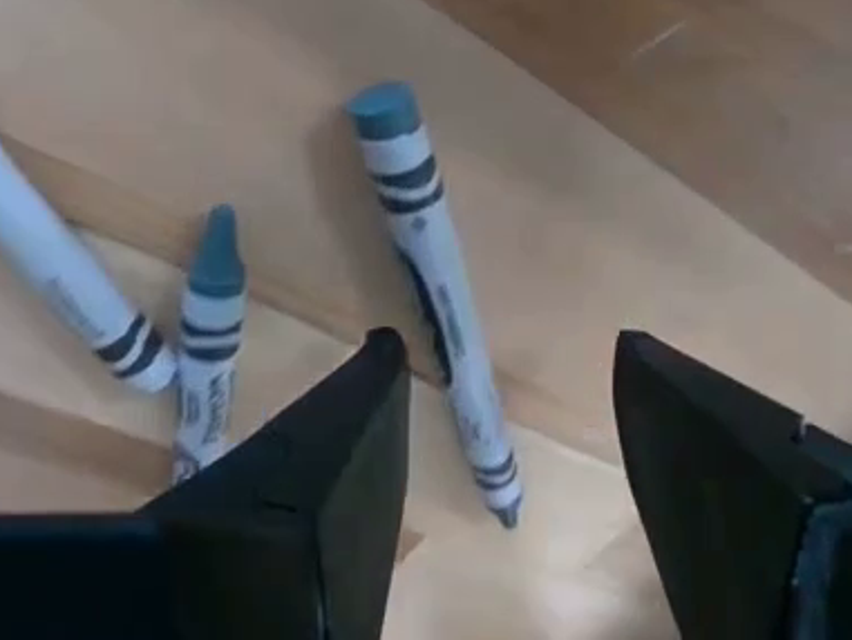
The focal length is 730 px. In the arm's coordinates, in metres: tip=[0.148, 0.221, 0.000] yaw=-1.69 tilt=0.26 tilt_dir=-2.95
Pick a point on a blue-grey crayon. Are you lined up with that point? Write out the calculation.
Blue-grey crayon: pixel (437, 314)
Spot straight below the gripper: (513, 308)
Error right in the image: about -0.013 m
Error up in the image: about 0.002 m
Image right, in the arm's axes = (cos(yaw), sin(yaw)) = (cos(-1.69), sin(-1.69)) = (-0.119, -0.993)
Image up, in the arm's axes = (-sin(yaw), cos(yaw)) = (0.993, -0.119)
Move = error right * image right + error up * image up = -0.013 * (-0.119, -0.993) + 0.002 * (0.993, -0.119) = (0.004, 0.013) m
Target = tip + move = (0.148, 0.221) + (0.004, 0.013) = (0.152, 0.234) m
Distance to move = sqrt(0.004^2 + 0.013^2) = 0.014 m
Lined up (within 0.02 m)? 0.014 < 0.02, so yes
